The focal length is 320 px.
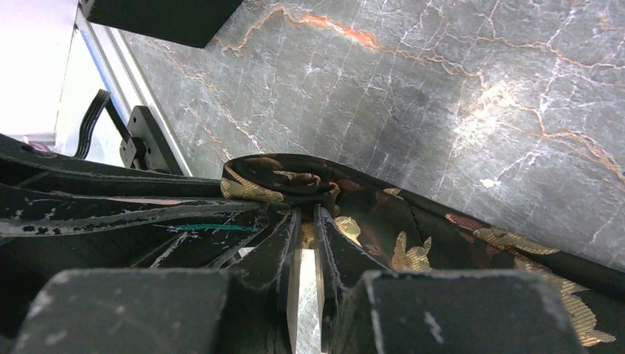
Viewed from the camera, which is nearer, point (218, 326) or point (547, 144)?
point (218, 326)

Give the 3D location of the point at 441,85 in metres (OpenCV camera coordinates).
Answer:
(0.056, -0.039, 0.135)

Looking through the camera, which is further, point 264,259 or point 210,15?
point 210,15

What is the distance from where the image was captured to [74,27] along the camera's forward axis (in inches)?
16.37

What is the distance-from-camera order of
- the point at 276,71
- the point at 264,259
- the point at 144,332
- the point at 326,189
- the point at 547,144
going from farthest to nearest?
the point at 276,71
the point at 326,189
the point at 547,144
the point at 264,259
the point at 144,332

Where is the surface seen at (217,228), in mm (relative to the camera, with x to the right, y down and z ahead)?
(-36, 20, 124)

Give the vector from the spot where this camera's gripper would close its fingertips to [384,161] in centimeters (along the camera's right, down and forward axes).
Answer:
(3.7, -2.5, 0.5)

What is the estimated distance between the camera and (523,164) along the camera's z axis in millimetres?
118

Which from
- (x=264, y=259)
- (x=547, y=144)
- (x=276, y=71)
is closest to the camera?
(x=264, y=259)

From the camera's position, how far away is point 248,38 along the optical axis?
0.208 m

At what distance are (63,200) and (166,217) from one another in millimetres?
29

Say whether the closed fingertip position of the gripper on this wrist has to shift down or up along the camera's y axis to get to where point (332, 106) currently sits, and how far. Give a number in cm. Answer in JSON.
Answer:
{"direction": "up", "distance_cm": 5.5}

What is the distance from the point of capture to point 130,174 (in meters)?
0.119

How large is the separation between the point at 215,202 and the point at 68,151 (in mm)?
467

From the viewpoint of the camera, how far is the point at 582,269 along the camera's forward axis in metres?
0.107

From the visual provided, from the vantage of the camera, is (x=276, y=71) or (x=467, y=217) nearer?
(x=467, y=217)

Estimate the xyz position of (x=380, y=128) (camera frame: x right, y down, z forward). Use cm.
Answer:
(3.4, -2.4, 15.4)

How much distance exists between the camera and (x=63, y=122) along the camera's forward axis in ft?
1.563

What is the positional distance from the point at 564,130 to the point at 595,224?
34mm

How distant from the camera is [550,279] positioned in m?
0.113

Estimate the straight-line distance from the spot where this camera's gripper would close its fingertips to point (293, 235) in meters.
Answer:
0.038

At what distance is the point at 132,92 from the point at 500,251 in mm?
347

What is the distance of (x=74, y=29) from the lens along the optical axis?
0.415 metres

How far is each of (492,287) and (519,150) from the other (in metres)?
0.107

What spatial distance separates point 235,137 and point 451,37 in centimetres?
14.9

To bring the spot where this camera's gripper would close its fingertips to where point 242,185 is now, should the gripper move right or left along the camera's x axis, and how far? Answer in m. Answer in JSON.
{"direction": "left", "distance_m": 0.026}

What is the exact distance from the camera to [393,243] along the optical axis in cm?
14.8
